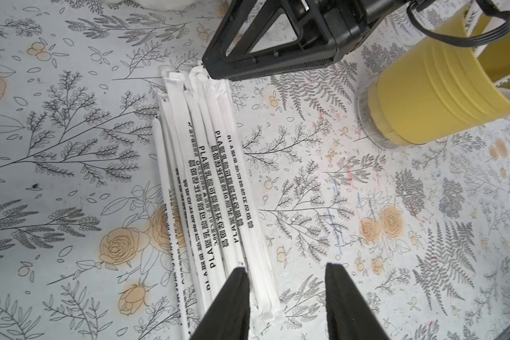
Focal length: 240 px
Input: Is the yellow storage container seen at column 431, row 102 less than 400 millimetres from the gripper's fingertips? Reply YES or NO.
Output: YES
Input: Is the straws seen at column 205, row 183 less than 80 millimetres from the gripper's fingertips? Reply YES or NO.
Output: NO
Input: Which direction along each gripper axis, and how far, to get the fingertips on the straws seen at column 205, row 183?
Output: 75 millimetres left, 49 millimetres down and 123 millimetres forward
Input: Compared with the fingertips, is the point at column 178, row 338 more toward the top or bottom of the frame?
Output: bottom
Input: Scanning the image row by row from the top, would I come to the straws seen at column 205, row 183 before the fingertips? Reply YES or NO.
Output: YES
